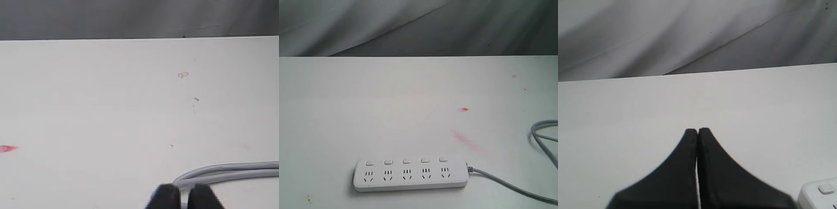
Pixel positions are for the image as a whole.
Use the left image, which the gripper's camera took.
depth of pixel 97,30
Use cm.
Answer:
It's 98.2 centimetres away.
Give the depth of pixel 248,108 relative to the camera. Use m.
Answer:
0.486 metres from the camera.
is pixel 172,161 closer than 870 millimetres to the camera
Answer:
yes
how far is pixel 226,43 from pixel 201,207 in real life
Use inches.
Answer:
It comes to 23.2 inches.
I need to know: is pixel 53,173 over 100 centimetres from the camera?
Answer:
no
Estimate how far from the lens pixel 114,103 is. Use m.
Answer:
Maybe 0.512 metres.
